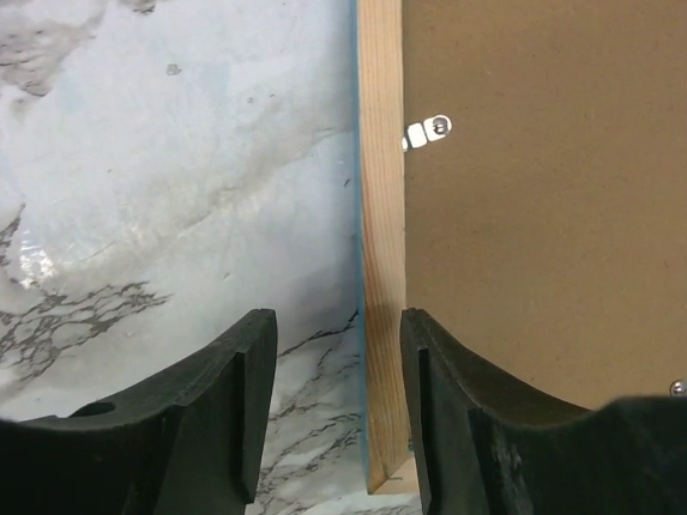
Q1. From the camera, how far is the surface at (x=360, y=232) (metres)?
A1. 0.172m or so.

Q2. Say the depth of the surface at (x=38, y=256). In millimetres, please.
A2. It's 171mm away.

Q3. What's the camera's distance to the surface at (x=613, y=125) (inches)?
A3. About 6.9in.

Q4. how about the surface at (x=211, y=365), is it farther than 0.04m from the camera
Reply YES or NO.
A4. YES

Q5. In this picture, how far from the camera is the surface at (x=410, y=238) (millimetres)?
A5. 177mm or so.

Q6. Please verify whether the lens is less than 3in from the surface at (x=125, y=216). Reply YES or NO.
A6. NO

